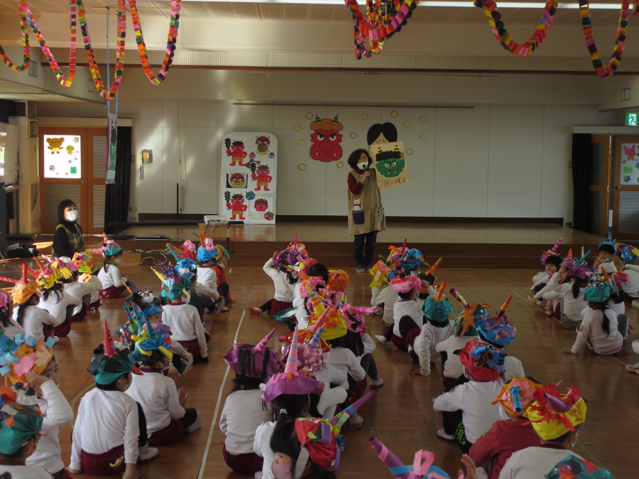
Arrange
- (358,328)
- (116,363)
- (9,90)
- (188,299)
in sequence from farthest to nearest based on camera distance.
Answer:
(9,90) > (188,299) > (358,328) > (116,363)

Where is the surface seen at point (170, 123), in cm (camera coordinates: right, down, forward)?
(-303, -235, 1215)

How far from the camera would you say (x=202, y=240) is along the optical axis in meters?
7.08

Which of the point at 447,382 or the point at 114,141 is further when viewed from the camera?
the point at 114,141

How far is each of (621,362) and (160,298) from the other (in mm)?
3797

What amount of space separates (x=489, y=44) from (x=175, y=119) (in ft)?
22.2

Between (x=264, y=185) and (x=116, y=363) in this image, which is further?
(x=264, y=185)

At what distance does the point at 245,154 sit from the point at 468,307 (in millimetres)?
8750

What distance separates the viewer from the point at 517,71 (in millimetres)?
8766

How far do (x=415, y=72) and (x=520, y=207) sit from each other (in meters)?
5.08

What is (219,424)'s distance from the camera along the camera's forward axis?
3715mm

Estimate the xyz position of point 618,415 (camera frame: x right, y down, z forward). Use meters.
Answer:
(1.99, 1.17, 3.96)

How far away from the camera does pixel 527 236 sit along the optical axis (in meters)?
10.6

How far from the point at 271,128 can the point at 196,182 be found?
6.26 ft

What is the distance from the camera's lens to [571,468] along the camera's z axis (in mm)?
2004

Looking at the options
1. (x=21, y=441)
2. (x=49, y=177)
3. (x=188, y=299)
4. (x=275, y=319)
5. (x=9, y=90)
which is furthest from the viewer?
(x=49, y=177)

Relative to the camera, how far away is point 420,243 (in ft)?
31.9

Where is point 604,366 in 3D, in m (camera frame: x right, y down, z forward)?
(2.34, 1.04, 4.90)

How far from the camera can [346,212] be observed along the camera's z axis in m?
12.7

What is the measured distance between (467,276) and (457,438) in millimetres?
5451

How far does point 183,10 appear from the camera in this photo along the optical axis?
7.11m

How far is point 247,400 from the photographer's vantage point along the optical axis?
2980mm

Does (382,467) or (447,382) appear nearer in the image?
(382,467)
